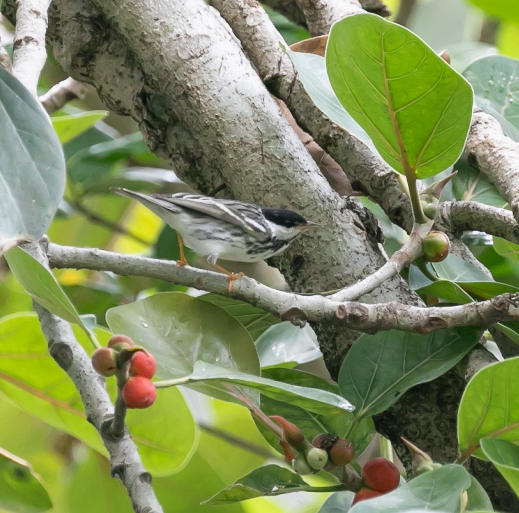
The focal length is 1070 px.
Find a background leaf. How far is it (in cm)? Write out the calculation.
Pixel: (399, 93)
Opposite edges: (339, 21), (455, 161)
Size in pixels = sqrt((455 - 339)^2 + (161 - 21)^2) = 182 px
Real size: about 10.4 cm
Depth = focal length * real size / size in pixels = 1070 * 10.4 / 182 = 61.1 cm
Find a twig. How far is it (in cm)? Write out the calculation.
Pixel: (388, 266)
Opposite edges: (339, 301), (431, 225)
Size in pixels = sqrt((431 - 339)^2 + (301 - 225)^2) = 119 px
Real size: about 7.0 cm
Depth = focal length * real size / size in pixels = 1070 * 7.0 / 119 = 62.9 cm
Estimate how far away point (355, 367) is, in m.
0.64
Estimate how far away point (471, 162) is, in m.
0.73
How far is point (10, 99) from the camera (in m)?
0.53
